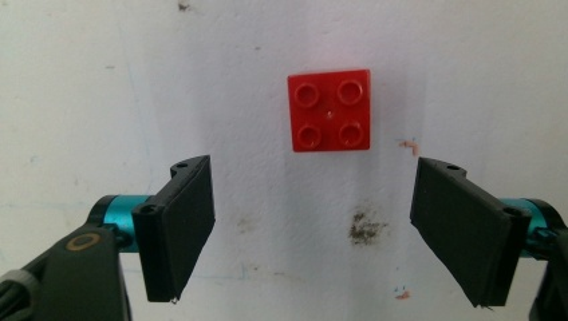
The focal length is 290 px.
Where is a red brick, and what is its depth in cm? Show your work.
Position in the image: (328, 110)
Edges: (289, 114), (370, 108)
Apparent size = sqrt((370 - 289)**2 + (114 - 108)**2) = 81 px
Real size ~ 3.1 cm
Depth = focal length * real size / apparent size = 290 * 3.1 / 81 = 11.1 cm
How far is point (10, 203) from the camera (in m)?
0.214
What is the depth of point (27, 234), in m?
0.221
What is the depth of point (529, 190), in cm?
14.9
